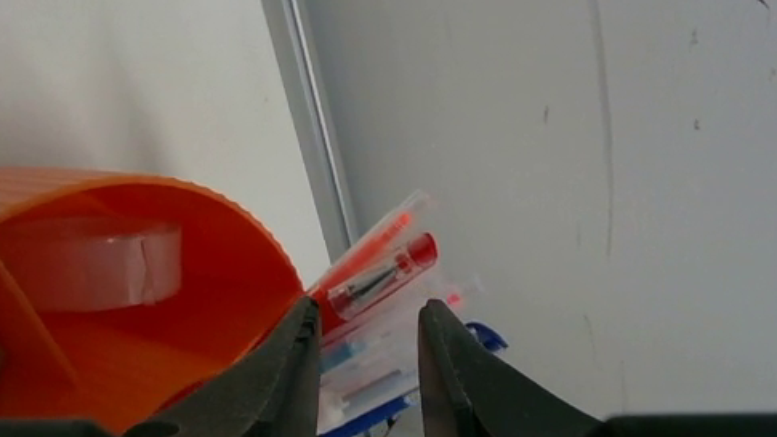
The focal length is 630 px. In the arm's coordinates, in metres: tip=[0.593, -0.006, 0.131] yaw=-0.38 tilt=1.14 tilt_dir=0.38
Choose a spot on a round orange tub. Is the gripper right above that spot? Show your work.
Round orange tub: pixel (108, 367)
Where the gripper would land: (173, 280)
Gap right in the picture ≈ -0.033 m
Gap up in the picture ≈ -0.013 m
Picture right, in the arm's axes = (cos(yaw), sin(yaw)) = (cos(-0.38), sin(-0.38)) = (0.929, -0.371)
Picture up, in the arm's axes = (-sin(yaw), cos(yaw)) = (0.371, 0.929)
Move = gap right × picture right + gap up × picture up = -0.033 × (0.929, -0.371) + (-0.013) × (0.371, 0.929) = (-0.035, 0.000) m
New position = tip + move = (0.593, -0.006) + (-0.035, 0.000) = (0.558, -0.006) m
Length of the move = √((-0.035)² + 0.000²) = 0.035 m
Lined up (within 0.02 m)? 0.035 ≥ 0.02, so no
